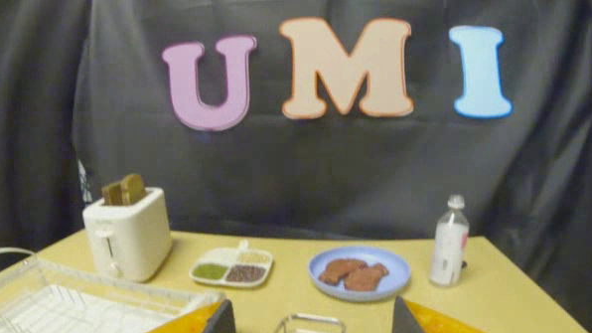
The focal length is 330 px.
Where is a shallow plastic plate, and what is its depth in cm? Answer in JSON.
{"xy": [370, 254], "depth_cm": 69.7}
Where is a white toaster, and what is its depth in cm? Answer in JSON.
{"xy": [128, 228], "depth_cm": 53.7}
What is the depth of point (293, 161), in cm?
91.0
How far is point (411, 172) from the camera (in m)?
0.868
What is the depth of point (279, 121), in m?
0.889
